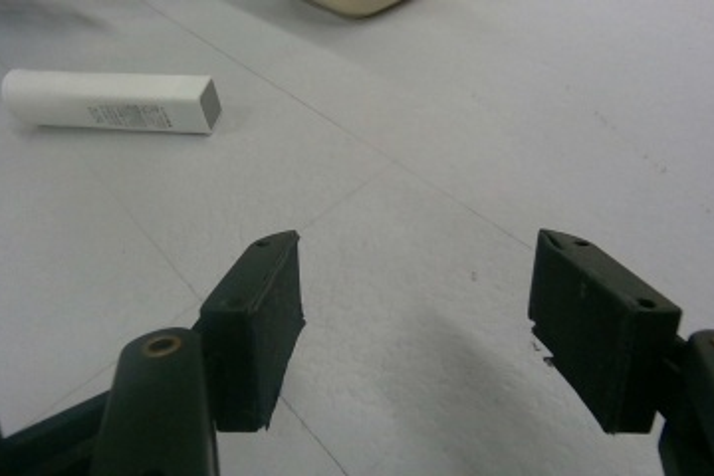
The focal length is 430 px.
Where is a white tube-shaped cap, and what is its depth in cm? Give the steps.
Pixel: (108, 100)
Edge pixels: (2, 95), (220, 106)
Apparent span = √((220 - 2)² + (106 - 95)²) = 218 px
Real span ≈ 9.1 cm
Distance = focal length · real span / apparent span = 430 · 9.1 / 218 = 17.9 cm
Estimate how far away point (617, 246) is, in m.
0.15
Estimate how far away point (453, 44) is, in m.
0.24
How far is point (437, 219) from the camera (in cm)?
16.0
